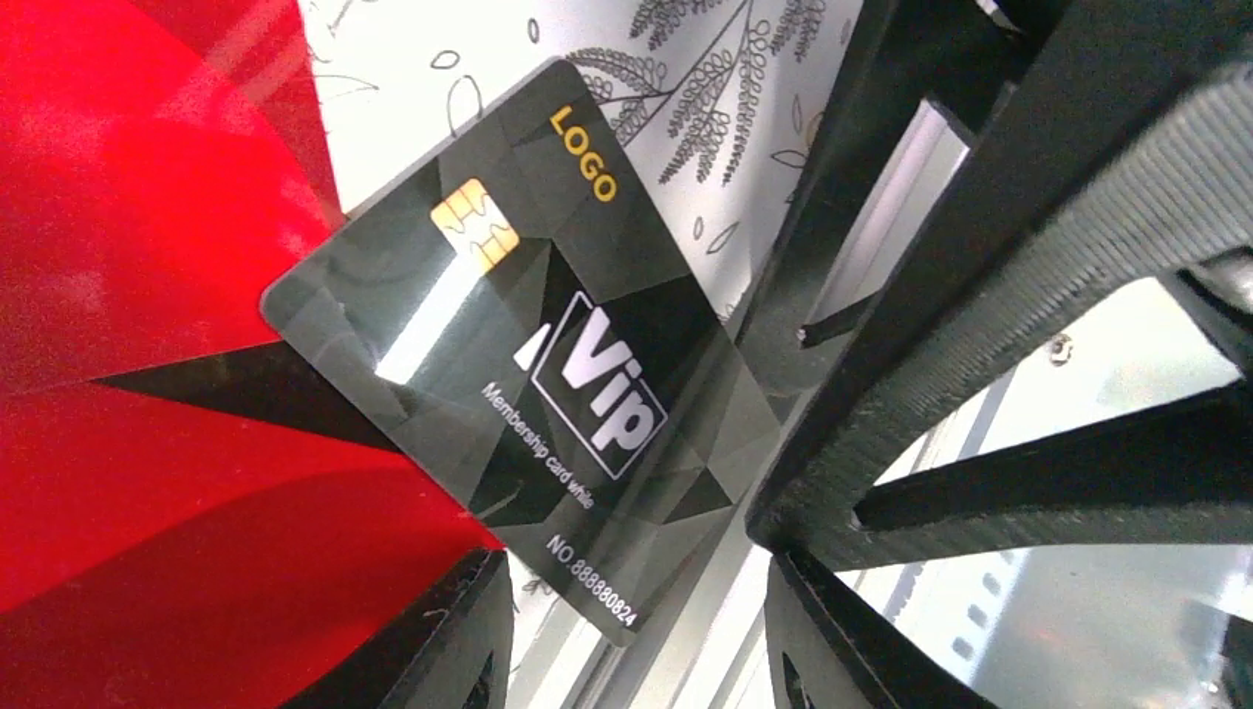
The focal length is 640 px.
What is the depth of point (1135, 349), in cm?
22.6
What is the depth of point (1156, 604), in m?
0.35
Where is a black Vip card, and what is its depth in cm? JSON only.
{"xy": [498, 313], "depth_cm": 9.1}
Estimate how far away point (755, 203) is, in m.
0.12
